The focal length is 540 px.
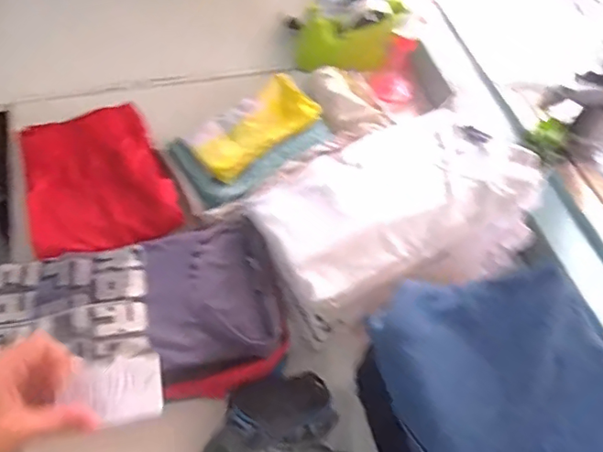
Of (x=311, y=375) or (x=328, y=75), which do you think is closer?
(x=311, y=375)

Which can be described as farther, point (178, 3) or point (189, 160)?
point (178, 3)

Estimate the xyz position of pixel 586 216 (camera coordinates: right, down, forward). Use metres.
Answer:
(0.406, -0.014, 0.770)

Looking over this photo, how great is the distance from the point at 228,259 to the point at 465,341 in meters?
0.29

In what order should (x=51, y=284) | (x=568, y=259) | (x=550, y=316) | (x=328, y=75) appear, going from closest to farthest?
(x=550, y=316), (x=51, y=284), (x=568, y=259), (x=328, y=75)

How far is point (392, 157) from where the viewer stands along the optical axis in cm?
69.6

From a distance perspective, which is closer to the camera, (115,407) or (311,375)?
(115,407)

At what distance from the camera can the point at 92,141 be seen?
777 millimetres

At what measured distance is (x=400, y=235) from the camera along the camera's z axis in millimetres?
620

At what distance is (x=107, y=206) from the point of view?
29.05 inches

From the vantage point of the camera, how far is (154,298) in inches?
24.70

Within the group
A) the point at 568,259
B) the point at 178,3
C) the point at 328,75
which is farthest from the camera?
the point at 178,3

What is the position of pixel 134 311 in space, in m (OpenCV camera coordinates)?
(-0.189, 0.097, 0.613)

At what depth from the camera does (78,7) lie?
3.404 ft

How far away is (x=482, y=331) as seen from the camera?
553mm

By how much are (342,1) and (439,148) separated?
0.46 meters

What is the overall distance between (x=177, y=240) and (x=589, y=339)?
1.551 ft

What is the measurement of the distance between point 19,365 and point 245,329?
0.968 feet

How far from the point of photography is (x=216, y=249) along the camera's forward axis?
2.173 feet

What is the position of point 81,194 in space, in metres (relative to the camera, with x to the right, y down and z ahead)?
(-0.304, -0.044, 0.748)

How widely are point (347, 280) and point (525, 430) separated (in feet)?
0.76

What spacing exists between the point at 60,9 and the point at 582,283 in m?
1.01

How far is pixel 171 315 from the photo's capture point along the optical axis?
2.036 feet
